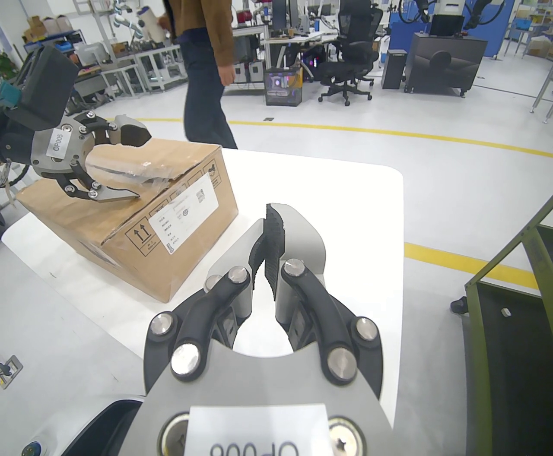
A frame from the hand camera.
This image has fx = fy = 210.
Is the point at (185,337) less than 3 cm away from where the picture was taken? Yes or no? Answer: no
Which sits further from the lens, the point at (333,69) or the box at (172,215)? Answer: the point at (333,69)
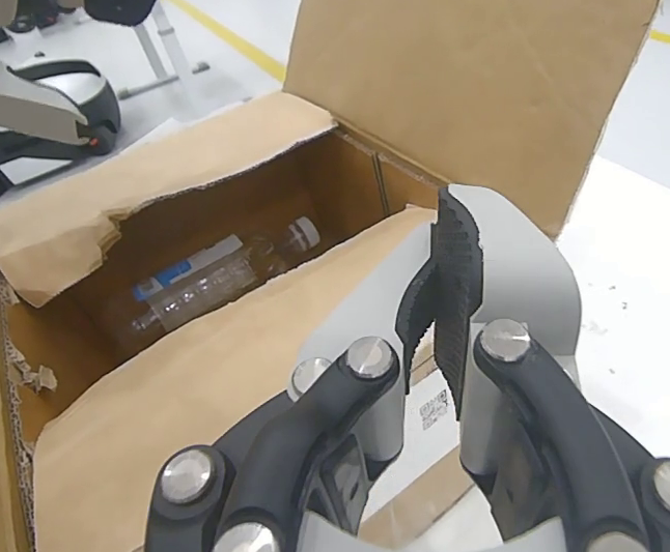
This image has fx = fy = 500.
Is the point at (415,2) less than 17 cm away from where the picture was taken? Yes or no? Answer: no
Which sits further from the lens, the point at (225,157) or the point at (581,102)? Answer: the point at (225,157)
